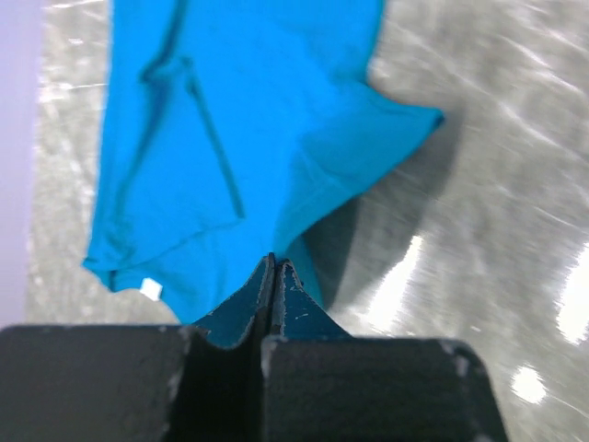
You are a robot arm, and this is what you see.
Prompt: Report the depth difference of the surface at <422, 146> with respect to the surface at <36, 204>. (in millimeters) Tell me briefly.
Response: Estimated -305 millimetres.

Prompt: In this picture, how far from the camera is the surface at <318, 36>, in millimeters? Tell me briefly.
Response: Around 278 millimetres.

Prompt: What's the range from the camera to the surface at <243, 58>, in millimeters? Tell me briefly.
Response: Roughly 317 millimetres from the viewpoint.

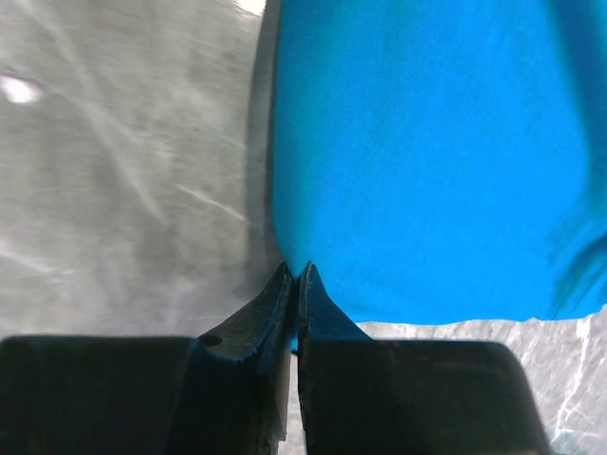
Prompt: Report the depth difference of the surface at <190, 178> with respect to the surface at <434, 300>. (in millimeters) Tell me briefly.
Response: Estimated -70 millimetres.

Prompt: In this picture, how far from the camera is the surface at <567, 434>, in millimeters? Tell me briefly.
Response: Around 363 millimetres.

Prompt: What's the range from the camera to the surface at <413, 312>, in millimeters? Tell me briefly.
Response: Roughly 195 millimetres from the viewpoint.

